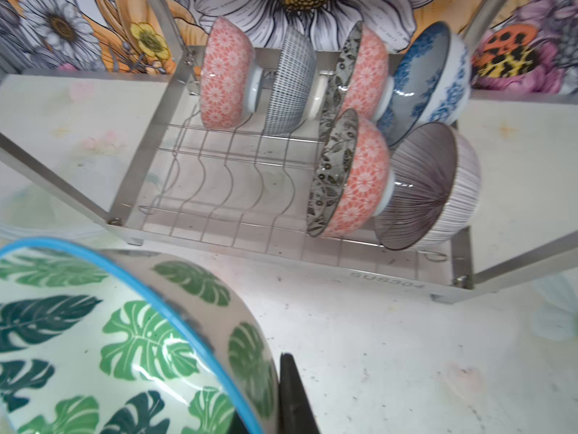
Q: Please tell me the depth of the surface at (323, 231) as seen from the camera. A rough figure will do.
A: Estimated at 22 centimeters.
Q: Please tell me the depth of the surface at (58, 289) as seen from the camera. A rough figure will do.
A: Estimated at 8 centimeters.
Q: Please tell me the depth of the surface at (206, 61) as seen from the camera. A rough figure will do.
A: Estimated at 25 centimeters.
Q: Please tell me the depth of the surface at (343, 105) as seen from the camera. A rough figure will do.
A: Estimated at 25 centimeters.
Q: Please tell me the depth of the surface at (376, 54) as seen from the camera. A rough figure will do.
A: Estimated at 25 centimeters.
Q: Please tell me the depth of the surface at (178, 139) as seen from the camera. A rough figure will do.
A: Estimated at 38 centimeters.
